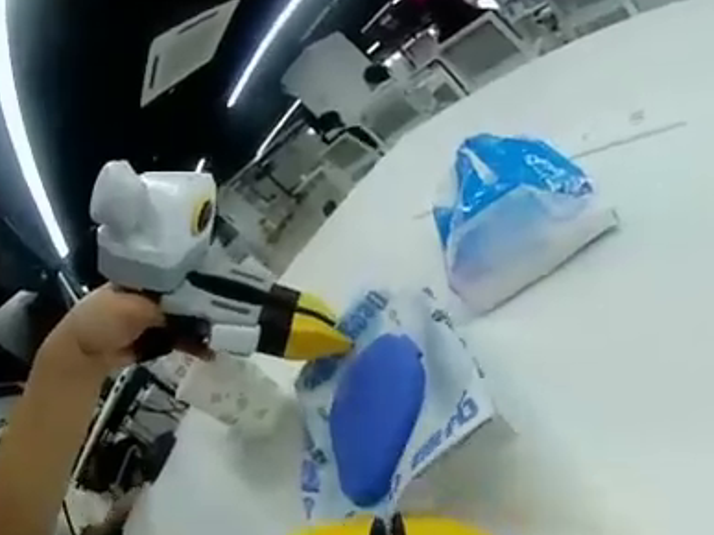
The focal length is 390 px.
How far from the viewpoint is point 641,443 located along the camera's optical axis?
94mm

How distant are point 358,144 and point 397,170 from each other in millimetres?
2774

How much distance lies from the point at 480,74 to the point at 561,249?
7.963 ft

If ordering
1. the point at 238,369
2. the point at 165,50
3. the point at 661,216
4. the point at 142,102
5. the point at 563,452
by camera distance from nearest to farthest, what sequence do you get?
the point at 563,452 → the point at 661,216 → the point at 238,369 → the point at 165,50 → the point at 142,102

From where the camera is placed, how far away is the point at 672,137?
19.5 cm

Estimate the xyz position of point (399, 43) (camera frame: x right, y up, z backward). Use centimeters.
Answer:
(37.2, 230.0, -347.7)

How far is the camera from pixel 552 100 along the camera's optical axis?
426 mm

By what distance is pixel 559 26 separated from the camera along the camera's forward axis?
1.97 metres

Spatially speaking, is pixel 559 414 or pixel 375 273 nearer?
pixel 559 414

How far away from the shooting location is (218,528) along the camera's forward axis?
0.829 feet

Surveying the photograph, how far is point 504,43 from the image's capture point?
1.95 metres

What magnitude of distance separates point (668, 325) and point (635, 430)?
0.156ft

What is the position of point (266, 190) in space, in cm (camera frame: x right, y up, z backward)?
(-122.8, 107.2, -518.9)

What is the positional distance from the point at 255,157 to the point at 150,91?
219.3 centimetres

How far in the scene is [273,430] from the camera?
1.011 feet

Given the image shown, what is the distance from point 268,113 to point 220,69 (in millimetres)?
1039

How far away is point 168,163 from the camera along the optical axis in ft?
15.35

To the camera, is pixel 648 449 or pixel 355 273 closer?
pixel 648 449

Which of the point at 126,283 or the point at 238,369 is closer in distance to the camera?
the point at 126,283

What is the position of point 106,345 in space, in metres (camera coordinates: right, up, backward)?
(-0.170, -0.044, -0.220)

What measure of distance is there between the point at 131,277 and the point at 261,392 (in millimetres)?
149

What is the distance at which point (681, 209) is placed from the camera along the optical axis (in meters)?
0.15

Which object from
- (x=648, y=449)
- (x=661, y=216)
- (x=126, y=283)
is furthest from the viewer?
(x=126, y=283)
